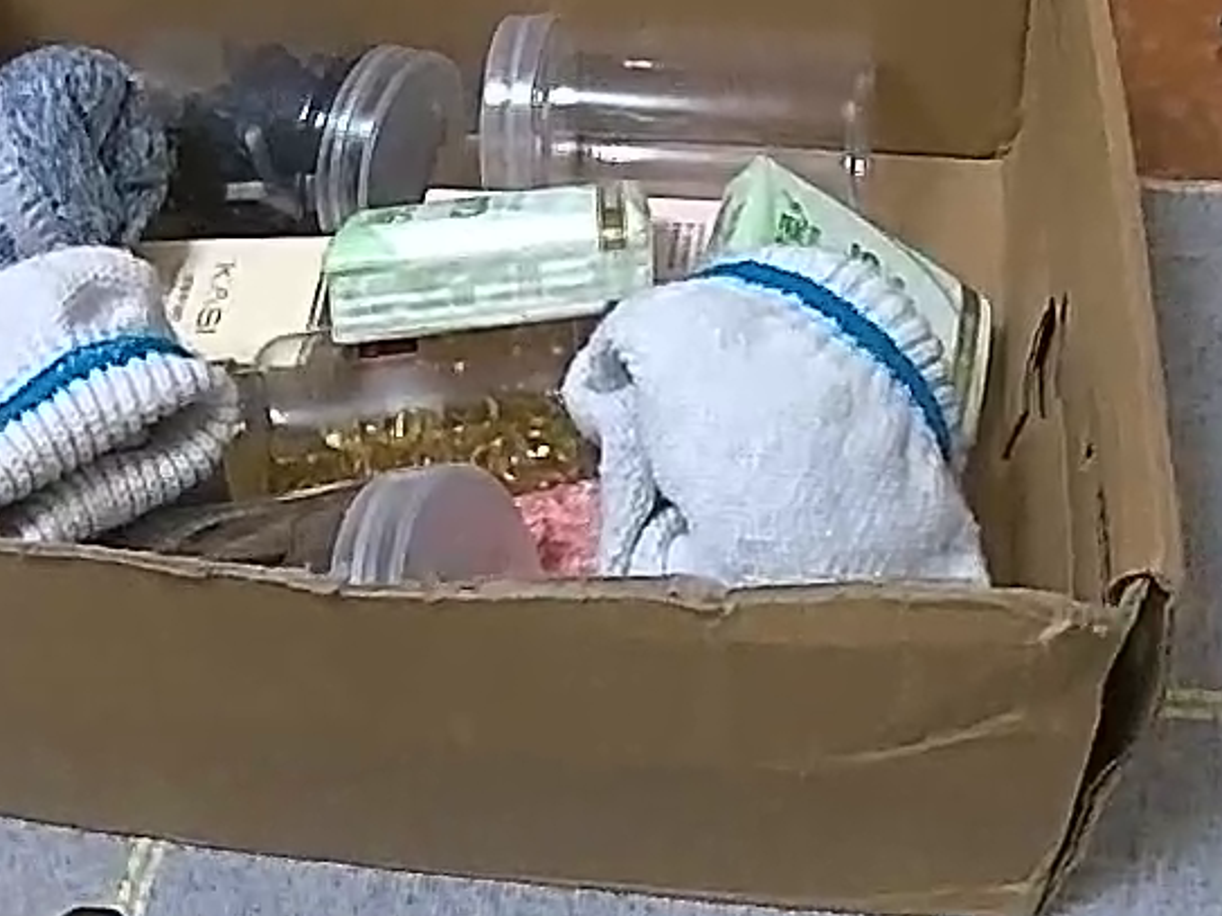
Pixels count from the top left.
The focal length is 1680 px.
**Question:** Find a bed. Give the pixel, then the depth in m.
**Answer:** bed not visible

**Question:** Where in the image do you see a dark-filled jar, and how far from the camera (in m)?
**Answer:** column 309, row 122, 0.375 m

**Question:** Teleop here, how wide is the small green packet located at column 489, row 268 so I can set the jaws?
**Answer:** ~0.028 m

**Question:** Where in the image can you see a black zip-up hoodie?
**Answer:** black zip-up hoodie not found

